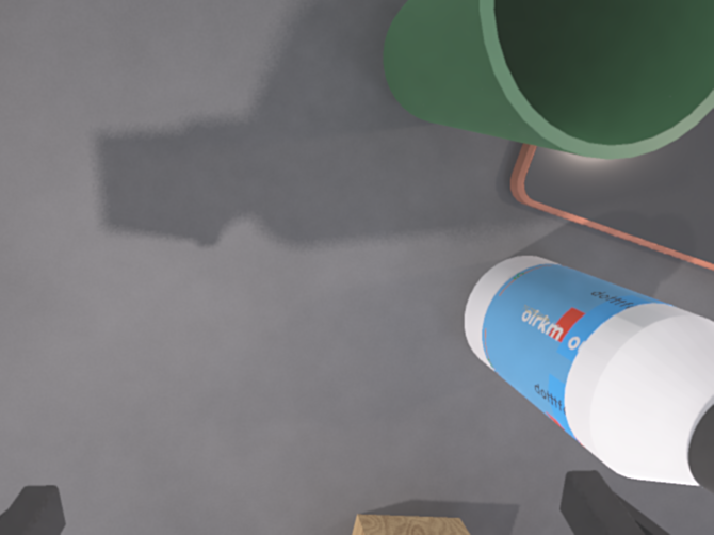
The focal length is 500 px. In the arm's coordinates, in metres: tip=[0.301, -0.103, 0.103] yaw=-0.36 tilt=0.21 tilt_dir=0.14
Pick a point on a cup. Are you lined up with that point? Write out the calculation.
Cup: pixel (561, 50)
Going straight down, the gripper lands at: (262, 301)
Error right in the image ~ 0.096 m
Error up in the image ~ 0.089 m
Image right, in the arm's axes = (cos(yaw), sin(yaw)) = (cos(-0.36), sin(-0.36)) = (0.936, -0.352)
Image up, in the arm's axes = (-sin(yaw), cos(yaw)) = (0.352, 0.936)
Move = error right * image right + error up * image up = 0.096 * (0.936, -0.352) + 0.089 * (0.352, 0.936) = (0.121, 0.050) m
Goal = tip + move = (0.301, -0.103) + (0.121, 0.050) = (0.422, -0.053) m
Length of the move = sqrt(0.121**2 + 0.050**2) = 0.131 m
Lined up (within 0.02 m)? 0.131 >= 0.02, so no
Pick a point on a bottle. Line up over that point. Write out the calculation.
Bottle: pixel (602, 366)
Going straight down, the gripper lands at: (262, 301)
Error right in the image ~ 0.089 m
Error up in the image ~ -0.002 m
Image right, in the arm's axes = (cos(yaw), sin(yaw)) = (cos(-0.36), sin(-0.36)) = (0.936, -0.352)
Image up, in the arm's axes = (-sin(yaw), cos(yaw)) = (0.352, 0.936)
Move = error right * image right + error up * image up = 0.089 * (0.936, -0.352) + (-0.002) * (0.352, 0.936) = (0.083, -0.033) m
Goal = tip + move = (0.301, -0.103) + (0.083, -0.033) = (0.384, -0.136) m
Length of the move = sqrt(0.083**2 + (-0.033)**2) = 0.089 m
Already lined up (within 0.02 m)? 0.089 >= 0.02, so no
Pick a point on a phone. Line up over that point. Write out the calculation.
Phone: pixel (631, 192)
Going straight down, the gripper lands at: (262, 301)
Error right in the image ~ 0.155 m
Error up in the image ~ 0.039 m
Image right, in the arm's axes = (cos(yaw), sin(yaw)) = (cos(-0.36), sin(-0.36)) = (0.936, -0.352)
Image up, in the arm's axes = (-sin(yaw), cos(yaw)) = (0.352, 0.936)
Move = error right * image right + error up * image up = 0.155 * (0.936, -0.352) + 0.039 * (0.352, 0.936) = (0.159, -0.018) m
Goal = tip + move = (0.301, -0.103) + (0.159, -0.018) = (0.460, -0.121) m
Length of the move = sqrt(0.159**2 + (-0.018)**2) = 0.160 m
Already lined up (within 0.02 m)? 0.160 >= 0.02, so no
